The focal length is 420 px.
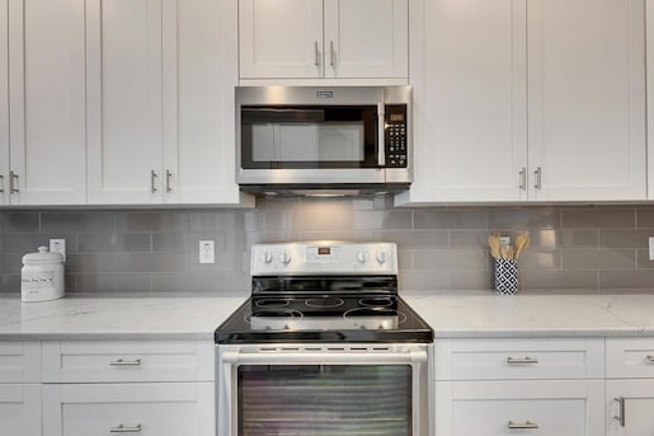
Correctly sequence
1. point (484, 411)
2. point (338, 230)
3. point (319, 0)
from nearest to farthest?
point (484, 411) < point (319, 0) < point (338, 230)

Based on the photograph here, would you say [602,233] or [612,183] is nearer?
[612,183]

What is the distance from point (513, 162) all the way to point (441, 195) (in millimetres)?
335

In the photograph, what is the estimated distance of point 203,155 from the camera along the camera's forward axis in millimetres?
1774

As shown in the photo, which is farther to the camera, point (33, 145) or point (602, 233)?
point (602, 233)

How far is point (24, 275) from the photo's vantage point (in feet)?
6.21

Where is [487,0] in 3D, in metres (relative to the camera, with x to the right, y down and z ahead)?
(0.67, -0.91, 1.78)

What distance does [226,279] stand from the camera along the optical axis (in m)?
2.12

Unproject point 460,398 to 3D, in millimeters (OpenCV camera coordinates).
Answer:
(454, 616, 1435)

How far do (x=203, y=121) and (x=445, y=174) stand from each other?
104 cm

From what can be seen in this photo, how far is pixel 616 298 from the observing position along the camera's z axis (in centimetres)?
192

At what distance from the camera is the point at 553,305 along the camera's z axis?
5.82 ft

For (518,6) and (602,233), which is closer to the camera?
(518,6)

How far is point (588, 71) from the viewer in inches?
70.1

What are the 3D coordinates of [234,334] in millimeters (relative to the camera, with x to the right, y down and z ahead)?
(-312, 392, 1407)

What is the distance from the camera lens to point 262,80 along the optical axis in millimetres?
1764

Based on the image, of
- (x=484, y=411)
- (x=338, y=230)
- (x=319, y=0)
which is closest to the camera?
(x=484, y=411)

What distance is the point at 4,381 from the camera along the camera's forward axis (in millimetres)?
1426

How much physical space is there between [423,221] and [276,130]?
878mm

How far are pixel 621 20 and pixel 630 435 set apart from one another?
63.9 inches

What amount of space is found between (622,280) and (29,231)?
2992 mm

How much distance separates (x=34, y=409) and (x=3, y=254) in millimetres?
1039

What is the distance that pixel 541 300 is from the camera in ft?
6.17
